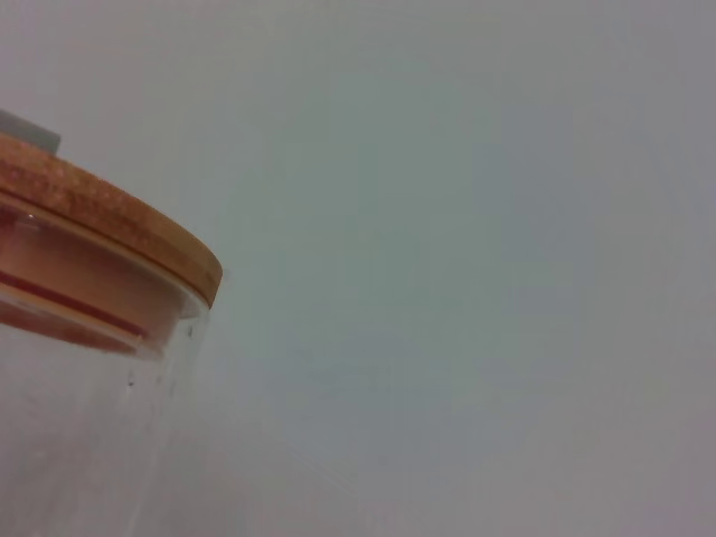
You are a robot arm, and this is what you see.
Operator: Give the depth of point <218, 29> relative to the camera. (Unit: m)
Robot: 0.401 meters
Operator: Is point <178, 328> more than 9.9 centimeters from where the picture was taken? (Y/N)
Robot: Y
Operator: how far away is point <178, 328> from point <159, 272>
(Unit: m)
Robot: 0.039 meters
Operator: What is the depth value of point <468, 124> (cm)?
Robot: 37.0 centimeters
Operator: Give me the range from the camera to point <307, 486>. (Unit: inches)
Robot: 12.4 inches
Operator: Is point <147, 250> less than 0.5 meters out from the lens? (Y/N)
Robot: Y
